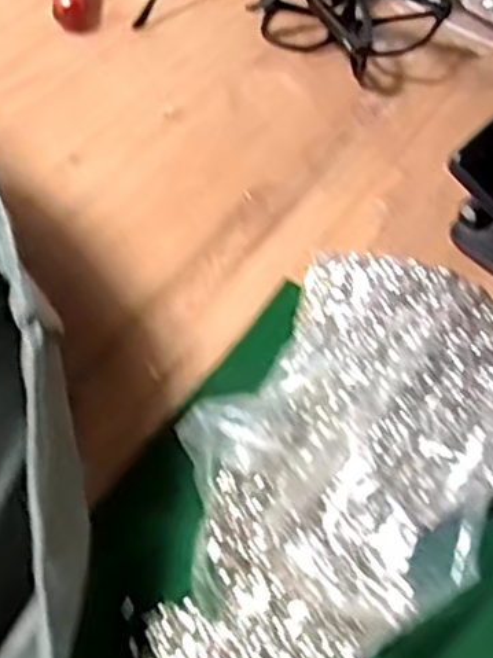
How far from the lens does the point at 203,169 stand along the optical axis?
463 millimetres

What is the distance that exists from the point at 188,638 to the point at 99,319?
0.149m

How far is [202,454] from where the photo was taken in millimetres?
304

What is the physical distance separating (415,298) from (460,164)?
6.3 centimetres

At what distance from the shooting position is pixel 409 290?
0.377m

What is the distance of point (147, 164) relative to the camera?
1.509 feet

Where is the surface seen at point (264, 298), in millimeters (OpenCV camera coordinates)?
(9, -15, 419)

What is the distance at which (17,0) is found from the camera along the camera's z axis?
52.4 cm

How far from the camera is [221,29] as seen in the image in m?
0.516

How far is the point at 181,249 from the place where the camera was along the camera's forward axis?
1.414 ft

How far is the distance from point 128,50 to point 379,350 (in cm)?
26.5

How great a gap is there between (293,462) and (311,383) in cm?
3.3

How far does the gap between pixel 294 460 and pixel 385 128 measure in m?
0.216

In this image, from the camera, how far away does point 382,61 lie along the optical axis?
20.06 inches

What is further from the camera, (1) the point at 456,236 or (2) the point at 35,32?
(2) the point at 35,32

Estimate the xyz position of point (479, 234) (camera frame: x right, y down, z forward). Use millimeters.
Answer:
(119, -48, 427)

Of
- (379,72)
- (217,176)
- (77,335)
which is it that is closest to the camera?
(77,335)

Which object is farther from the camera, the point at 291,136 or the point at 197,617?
the point at 291,136

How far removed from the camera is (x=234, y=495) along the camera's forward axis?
0.360m

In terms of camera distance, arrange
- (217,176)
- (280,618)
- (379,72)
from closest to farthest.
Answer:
(280,618) → (217,176) → (379,72)

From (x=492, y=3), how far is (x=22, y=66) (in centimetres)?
29.6

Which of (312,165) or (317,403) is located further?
(312,165)

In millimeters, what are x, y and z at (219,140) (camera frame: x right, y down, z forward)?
(-16, -107, 477)
